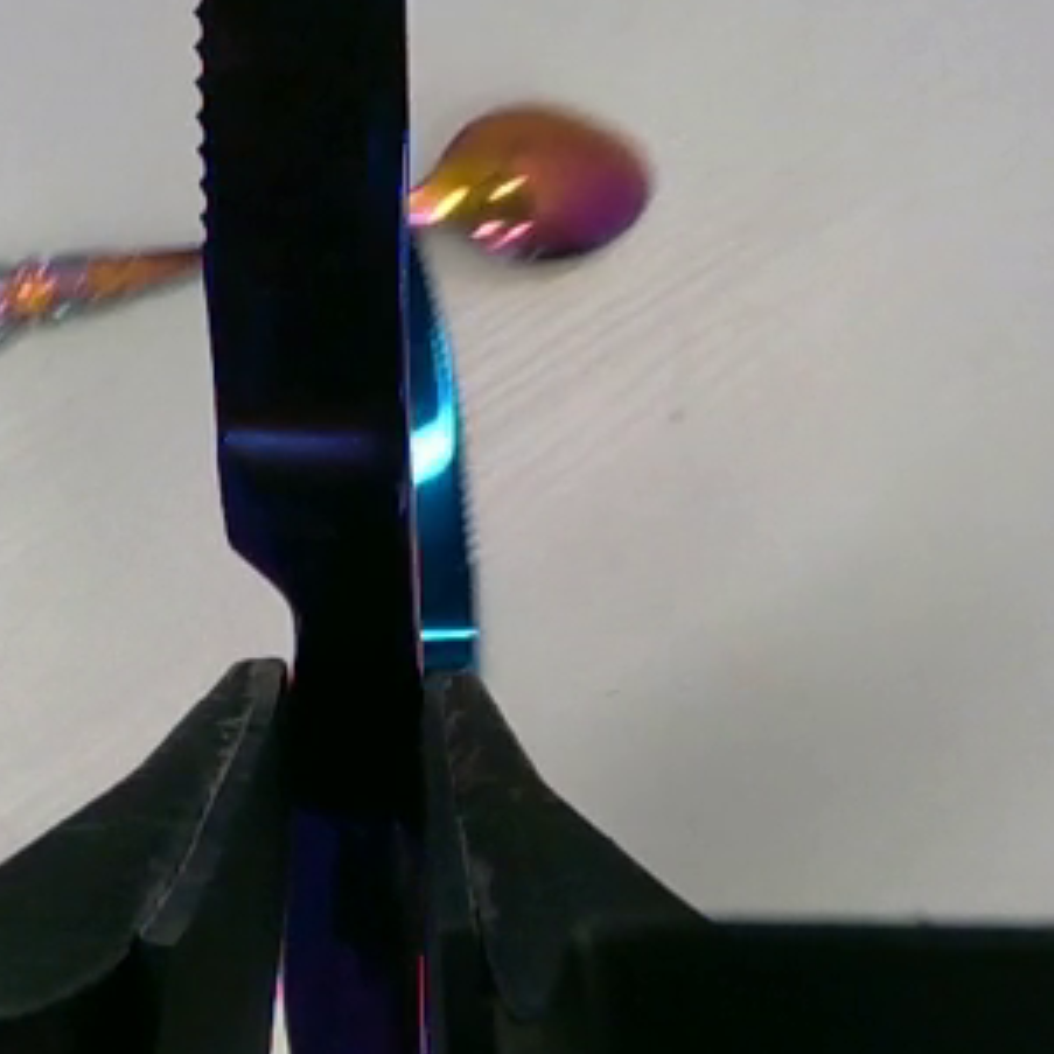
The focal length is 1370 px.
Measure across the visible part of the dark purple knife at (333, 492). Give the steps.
True size ≈ 1.8 cm
Edge pixels: (225, 495), (410, 491)
Size in the image = √((410 - 225)² + (495 - 491)²) = 185 px
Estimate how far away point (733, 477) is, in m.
0.30
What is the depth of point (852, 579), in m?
0.31
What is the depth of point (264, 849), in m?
0.11
